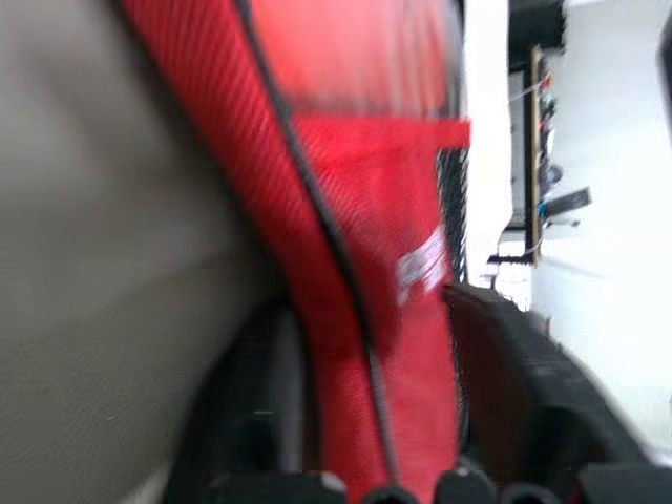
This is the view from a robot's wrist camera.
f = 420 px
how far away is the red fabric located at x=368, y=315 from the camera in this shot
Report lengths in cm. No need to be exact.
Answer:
The camera is 9 centimeters from the red fabric located at x=368, y=315.
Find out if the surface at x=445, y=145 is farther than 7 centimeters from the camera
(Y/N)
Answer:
Y
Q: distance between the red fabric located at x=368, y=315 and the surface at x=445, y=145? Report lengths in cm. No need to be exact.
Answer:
It comes to 10 centimeters.
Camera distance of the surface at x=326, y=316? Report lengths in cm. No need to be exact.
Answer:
Estimated at 9 centimeters.
